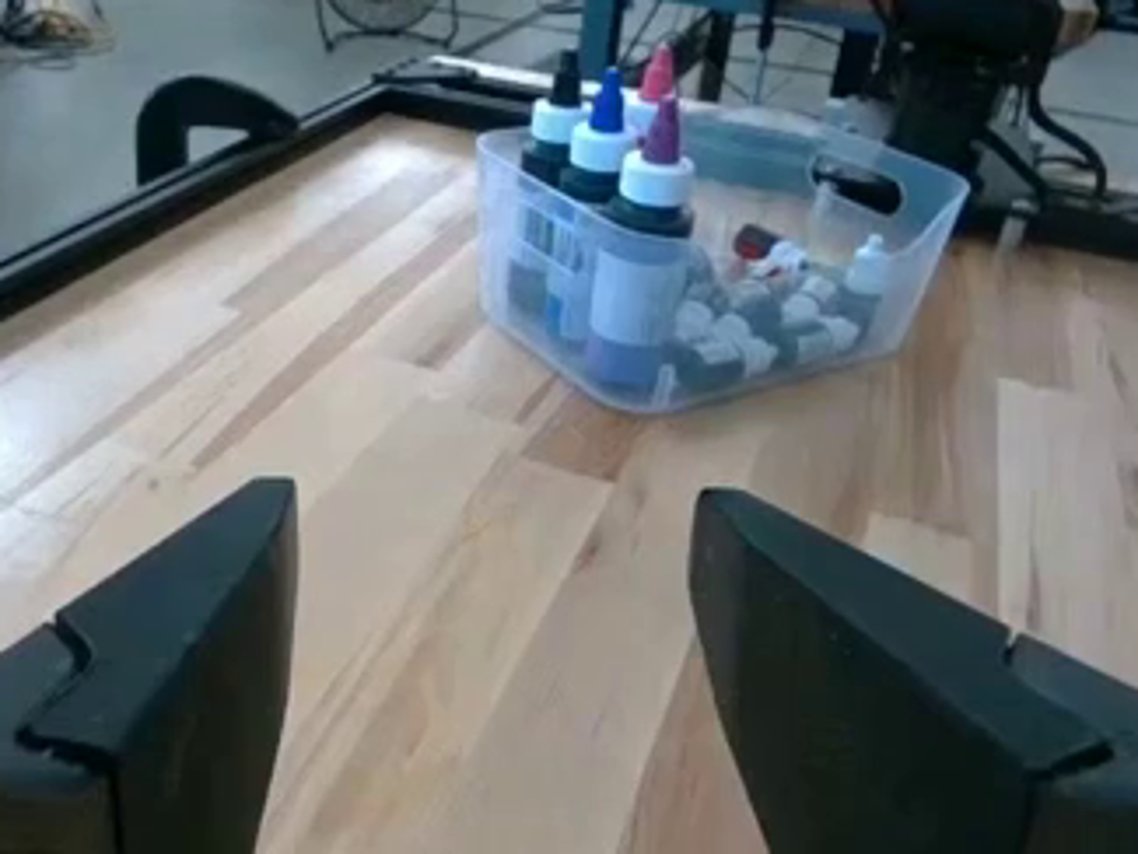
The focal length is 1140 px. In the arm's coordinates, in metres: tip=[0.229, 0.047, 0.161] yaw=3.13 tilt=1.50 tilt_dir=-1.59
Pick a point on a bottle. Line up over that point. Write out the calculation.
Bottle: at (642, 264)
Spot straight below the gripper: below the image
Offset right in the image ≈ 0.086 m
Offset up in the image ≈ 0.327 m
Image right, in the arm's axes = (cos(yaw), sin(yaw)) = (cos(3.13), sin(3.13)) = (-1.000, 0.012)
Image up, in the arm's axes = (-sin(yaw), cos(yaw)) = (-0.012, -1.000)
Move = offset right * image right + offset up * image up = 0.086 * (-1.000, 0.012) + 0.327 * (-0.012, -1.000) = (-0.090, -0.326) m
New position = tip + move = (0.229, 0.047) + (-0.090, -0.326) = (0.139, -0.279) m
Length of the move = sqrt((-0.090)^2 + (-0.326)^2) = 0.338 m
Lined up before moving (within 0.02 m)? 0.338 >= 0.02, so no
